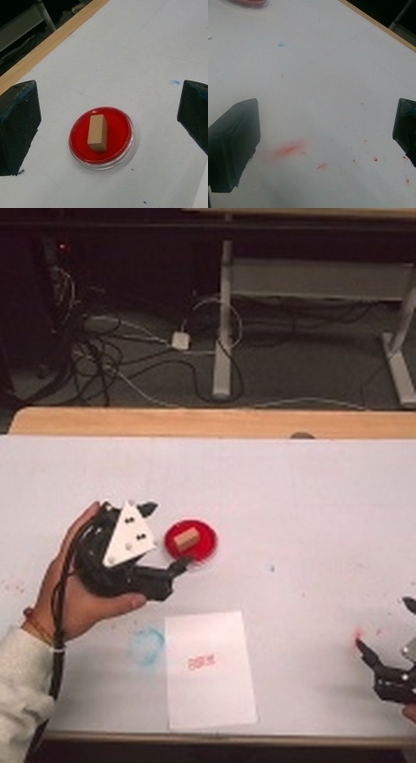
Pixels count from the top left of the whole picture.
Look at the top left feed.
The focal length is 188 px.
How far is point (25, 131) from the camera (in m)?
0.089
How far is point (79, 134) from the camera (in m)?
0.232
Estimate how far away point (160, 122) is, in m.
0.224
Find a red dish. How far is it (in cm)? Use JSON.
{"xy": [118, 133], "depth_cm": 21.6}
